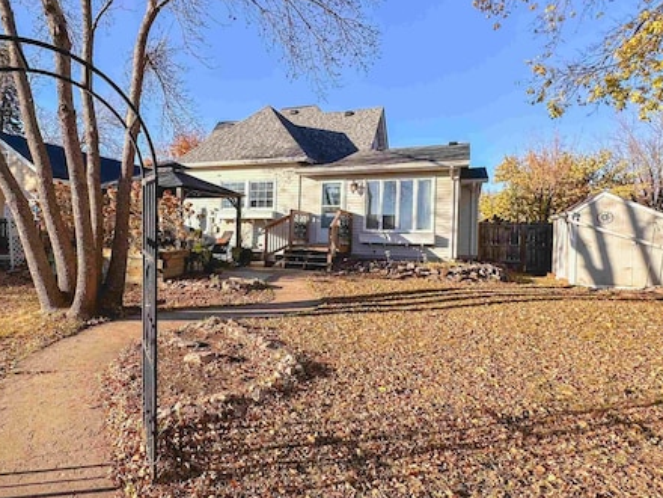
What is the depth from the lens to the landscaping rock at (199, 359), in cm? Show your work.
Edge pixels: (182, 359), (215, 357)
Real size parallel to the image plane ≈ 38.1 cm
Size in pixels = √((215 - 182)² + (359 - 357)²) = 33 px
Focal length ≈ 440 px
Distance from the camera = focal length × real size / size in pixels = 440 × 38.1 / 33 = 508.0 cm
